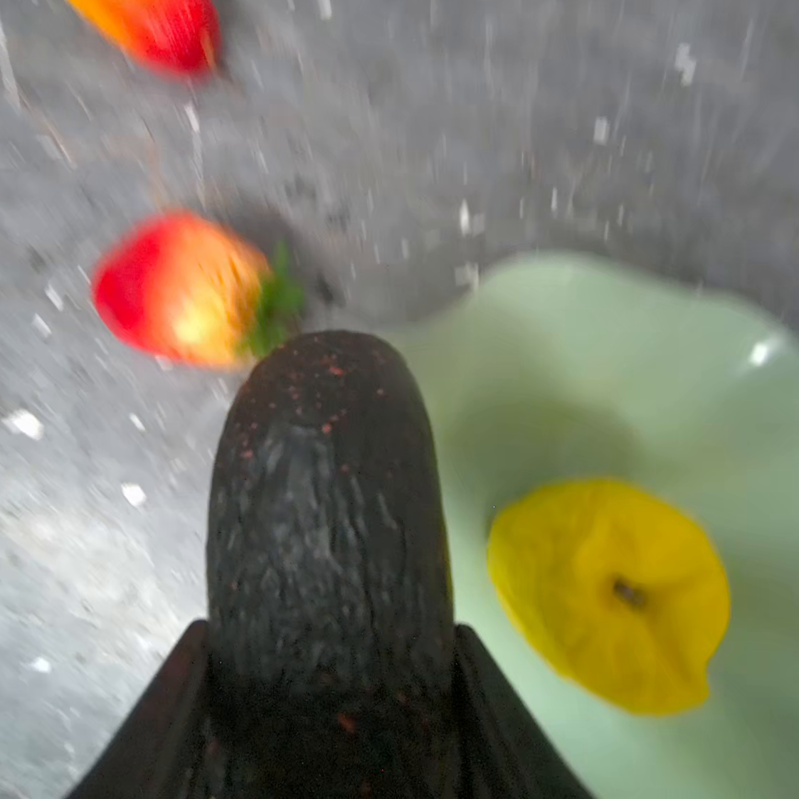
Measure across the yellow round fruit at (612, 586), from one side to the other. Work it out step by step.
Real size ≈ 5.7 cm
Opposite edges: (565, 676), (658, 500)
Apparent size = √((658 - 565)² + (676 - 500)²) = 199 px
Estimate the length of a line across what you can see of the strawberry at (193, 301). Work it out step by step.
Real size ≈ 4.4 cm
Opposite edges: (173, 359), (221, 226)
Apparent size = √((221 - 173)² + (359 - 226)²) = 141 px
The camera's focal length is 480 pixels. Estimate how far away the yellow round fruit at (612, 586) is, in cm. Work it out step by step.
Distance from the camera = focal length × real size / apparent size = 480 × 5.7 / 199 = 13.7 cm
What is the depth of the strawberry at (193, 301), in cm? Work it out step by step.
Distance from the camera = focal length × real size / apparent size = 480 × 4.4 / 141 = 15.0 cm
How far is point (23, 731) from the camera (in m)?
0.188
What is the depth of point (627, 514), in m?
0.145
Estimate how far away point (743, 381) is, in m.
0.161
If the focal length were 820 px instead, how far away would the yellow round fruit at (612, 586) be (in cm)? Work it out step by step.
Distance from the camera = focal length × real size / apparent size = 820 × 5.7 / 199 = 23.5 cm
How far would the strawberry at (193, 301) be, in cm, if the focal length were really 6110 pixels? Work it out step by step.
Distance from the camera = focal length × real size / apparent size = 6110 × 4.4 / 141 = 190.7 cm
